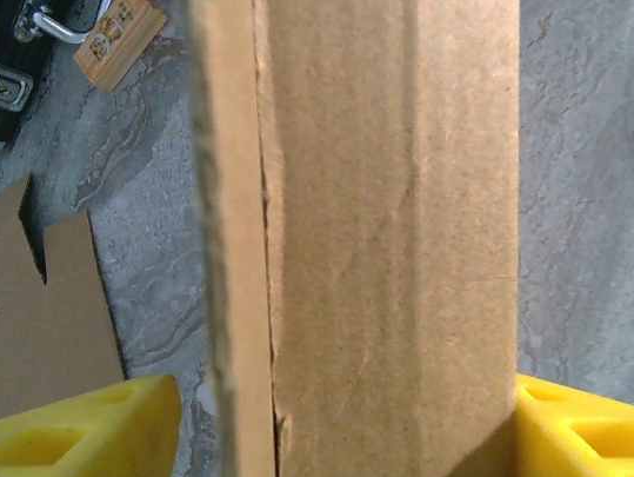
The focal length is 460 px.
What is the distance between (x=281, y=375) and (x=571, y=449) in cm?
4.0

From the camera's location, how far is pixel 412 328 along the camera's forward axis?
0.222ft

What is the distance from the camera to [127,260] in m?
0.278

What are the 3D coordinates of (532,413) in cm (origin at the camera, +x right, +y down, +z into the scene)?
(3.3, 2.7, 7.1)

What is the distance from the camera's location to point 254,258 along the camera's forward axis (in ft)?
0.204

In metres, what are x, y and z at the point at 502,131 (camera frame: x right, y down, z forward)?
(0.027, -0.016, 0.067)

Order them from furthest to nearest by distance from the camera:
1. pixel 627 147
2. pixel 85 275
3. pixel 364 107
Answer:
pixel 85 275 > pixel 627 147 > pixel 364 107

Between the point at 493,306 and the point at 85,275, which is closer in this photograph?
the point at 493,306

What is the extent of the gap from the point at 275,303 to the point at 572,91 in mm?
178

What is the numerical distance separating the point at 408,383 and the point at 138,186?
0.808ft

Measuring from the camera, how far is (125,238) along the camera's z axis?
27.9 cm

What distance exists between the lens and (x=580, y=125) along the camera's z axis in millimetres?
184

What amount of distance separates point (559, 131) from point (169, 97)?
20.7 cm

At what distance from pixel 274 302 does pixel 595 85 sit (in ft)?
0.594

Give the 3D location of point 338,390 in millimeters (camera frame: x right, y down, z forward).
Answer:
(3, 22, 68)

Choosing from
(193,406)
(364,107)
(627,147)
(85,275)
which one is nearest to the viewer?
(364,107)

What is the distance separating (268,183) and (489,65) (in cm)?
3.6

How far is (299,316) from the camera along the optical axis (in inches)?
2.57

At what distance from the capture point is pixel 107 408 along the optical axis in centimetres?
7.6

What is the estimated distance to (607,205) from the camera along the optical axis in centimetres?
18.0

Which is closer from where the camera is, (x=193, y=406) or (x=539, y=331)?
(x=539, y=331)

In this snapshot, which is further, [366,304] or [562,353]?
[562,353]

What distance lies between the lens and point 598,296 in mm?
181
